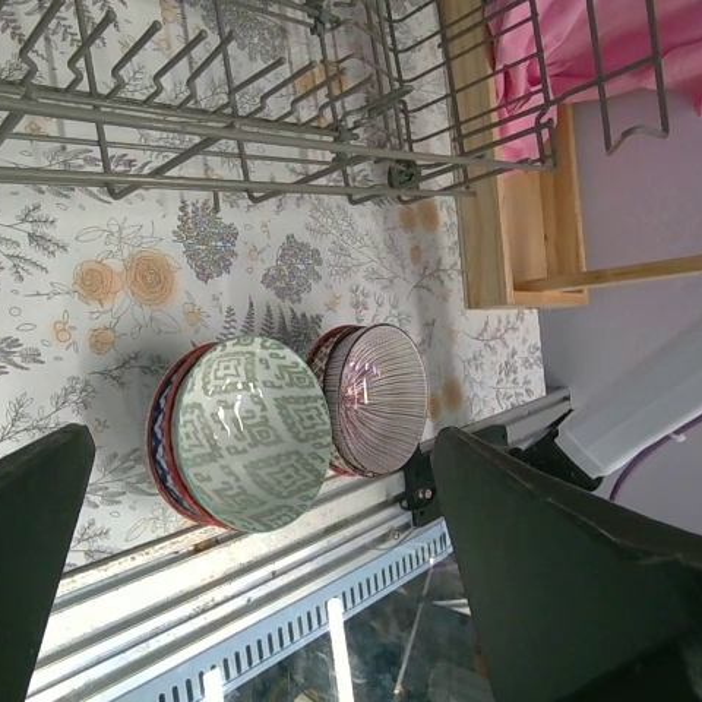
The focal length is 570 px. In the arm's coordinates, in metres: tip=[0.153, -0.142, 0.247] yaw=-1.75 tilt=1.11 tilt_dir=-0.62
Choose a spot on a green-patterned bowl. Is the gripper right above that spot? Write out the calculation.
Green-patterned bowl: pixel (252, 430)
Where the gripper would land: (1, 410)
Gap right in the image ≈ 0.152 m
Gap up in the image ≈ -0.014 m
Image right, in the arm's axes = (cos(yaw), sin(yaw)) = (cos(-1.75), sin(-1.75)) = (-0.178, -0.984)
Image up, in the arm's axes = (-sin(yaw), cos(yaw)) = (0.984, -0.178)
Move = gap right · image right + gap up · image up = 0.152 · (-0.178, -0.984) + (-0.014) · (0.984, -0.178) = (-0.041, -0.147) m
Goal = tip + move = (0.153, -0.142) + (-0.041, -0.147) = (0.112, -0.289) m
Length of the move = √((-0.041)² + (-0.147)²) = 0.153 m
Lined up (within 0.02 m)? 0.153 ≥ 0.02, so no
